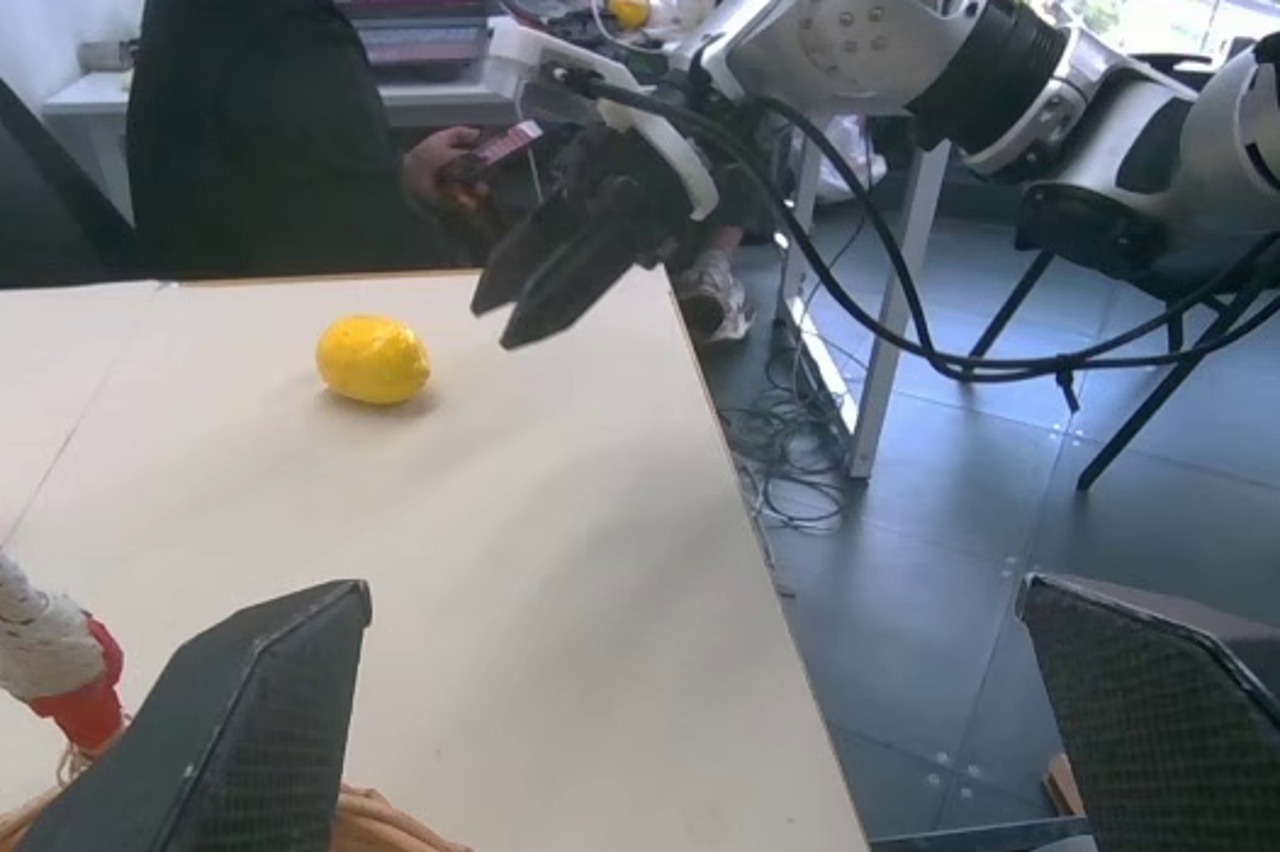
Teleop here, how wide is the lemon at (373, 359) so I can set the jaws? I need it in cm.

6.6 cm

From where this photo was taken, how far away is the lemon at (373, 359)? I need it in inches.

22.3 in

